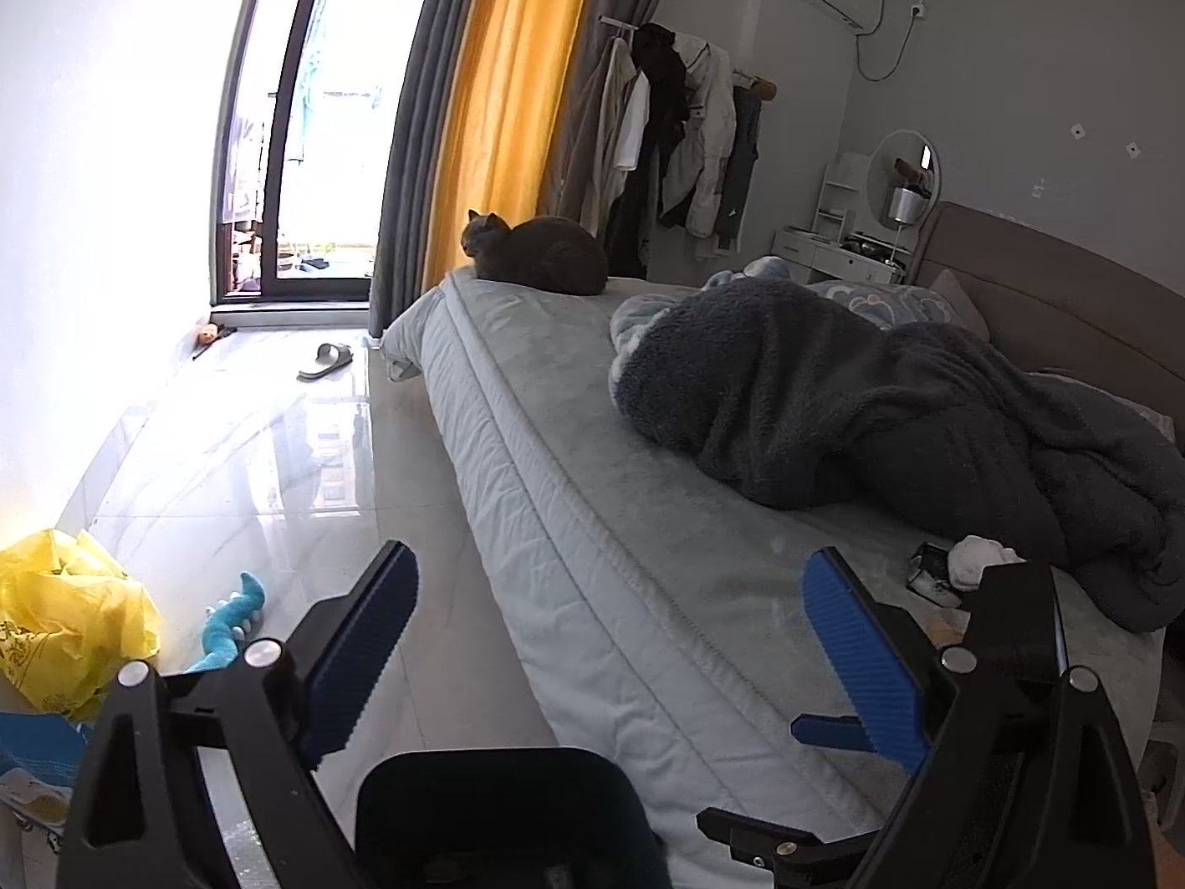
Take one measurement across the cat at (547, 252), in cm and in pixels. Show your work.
Actual size ~ 33.6 cm
Endpoints: (461, 239), (607, 262)
Apparent size = sqrt((607 - 461)**2 + (262 - 239)**2) = 148 px
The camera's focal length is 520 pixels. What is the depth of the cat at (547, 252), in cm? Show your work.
Depth = focal length * actual size / apparent size = 520 * 33.6 / 148 = 118.1 cm
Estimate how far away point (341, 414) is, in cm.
129.5
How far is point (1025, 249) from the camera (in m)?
1.544
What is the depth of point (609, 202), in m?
1.793
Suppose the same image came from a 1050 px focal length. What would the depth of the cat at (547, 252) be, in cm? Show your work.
Depth = focal length * actual size / apparent size = 1050 * 33.6 / 148 = 238.4 cm
